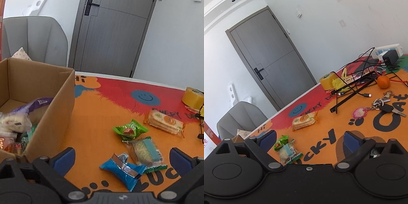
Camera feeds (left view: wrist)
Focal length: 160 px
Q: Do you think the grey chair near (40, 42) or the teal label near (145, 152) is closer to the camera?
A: teal label
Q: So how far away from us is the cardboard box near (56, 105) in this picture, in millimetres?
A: 185
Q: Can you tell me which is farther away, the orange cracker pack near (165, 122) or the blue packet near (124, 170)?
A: orange cracker pack
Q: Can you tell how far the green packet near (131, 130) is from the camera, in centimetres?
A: 29.5
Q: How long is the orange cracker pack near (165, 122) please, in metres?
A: 0.090
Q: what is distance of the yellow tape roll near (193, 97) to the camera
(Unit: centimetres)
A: 49.3
